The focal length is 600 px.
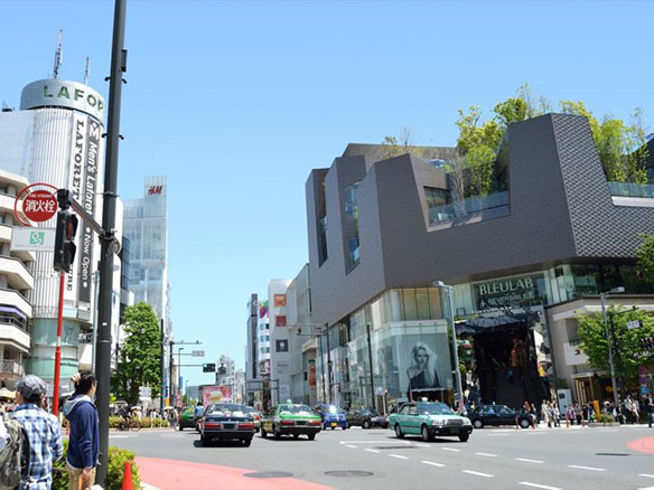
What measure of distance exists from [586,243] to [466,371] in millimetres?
15864

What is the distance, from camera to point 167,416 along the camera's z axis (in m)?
67.3

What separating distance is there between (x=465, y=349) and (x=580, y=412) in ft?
39.2

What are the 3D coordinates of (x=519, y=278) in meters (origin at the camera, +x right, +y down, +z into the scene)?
(18.21, 3.13, 57.06)

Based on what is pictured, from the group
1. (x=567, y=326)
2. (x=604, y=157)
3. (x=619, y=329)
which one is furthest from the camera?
(x=604, y=157)

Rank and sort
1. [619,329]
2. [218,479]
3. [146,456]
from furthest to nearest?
1. [619,329]
2. [146,456]
3. [218,479]

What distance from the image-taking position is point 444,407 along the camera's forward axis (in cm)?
2572

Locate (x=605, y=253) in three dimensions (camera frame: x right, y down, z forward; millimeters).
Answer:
(24460, 737, 52876)

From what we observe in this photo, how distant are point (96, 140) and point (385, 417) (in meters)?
40.1

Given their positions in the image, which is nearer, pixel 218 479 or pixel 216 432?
pixel 218 479

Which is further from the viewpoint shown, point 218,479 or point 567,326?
point 567,326

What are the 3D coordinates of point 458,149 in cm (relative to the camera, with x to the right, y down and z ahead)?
(1676, -1219, 7669)

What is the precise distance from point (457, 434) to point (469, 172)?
43.7 meters

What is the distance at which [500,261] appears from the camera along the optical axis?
2173 inches

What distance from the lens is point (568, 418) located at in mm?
41718

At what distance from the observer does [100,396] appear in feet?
25.1

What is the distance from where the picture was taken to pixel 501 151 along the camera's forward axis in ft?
203

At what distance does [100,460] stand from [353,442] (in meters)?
19.2

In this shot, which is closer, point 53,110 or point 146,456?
point 146,456

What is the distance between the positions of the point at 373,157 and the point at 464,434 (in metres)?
56.0

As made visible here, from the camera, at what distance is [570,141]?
181 ft

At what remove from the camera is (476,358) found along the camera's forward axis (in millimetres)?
57072

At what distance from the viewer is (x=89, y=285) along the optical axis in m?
57.6
